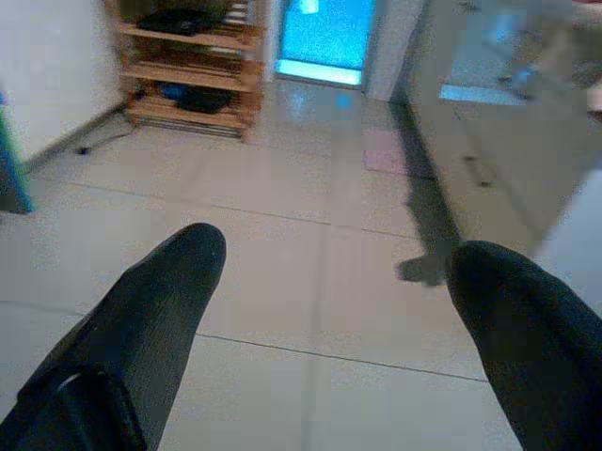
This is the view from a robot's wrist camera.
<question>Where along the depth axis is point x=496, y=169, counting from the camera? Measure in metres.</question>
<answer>1.028 metres</answer>
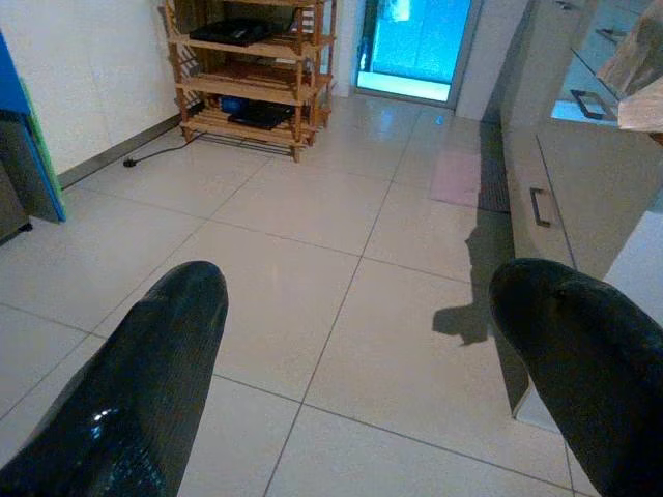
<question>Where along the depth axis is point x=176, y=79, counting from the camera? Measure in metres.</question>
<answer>1.643 metres</answer>
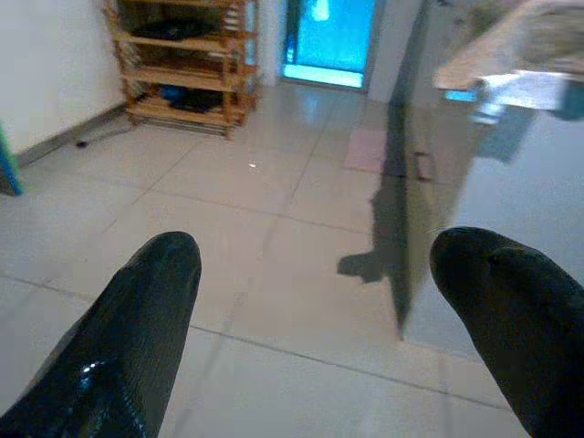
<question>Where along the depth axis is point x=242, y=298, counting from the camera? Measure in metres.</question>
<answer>1.010 metres</answer>
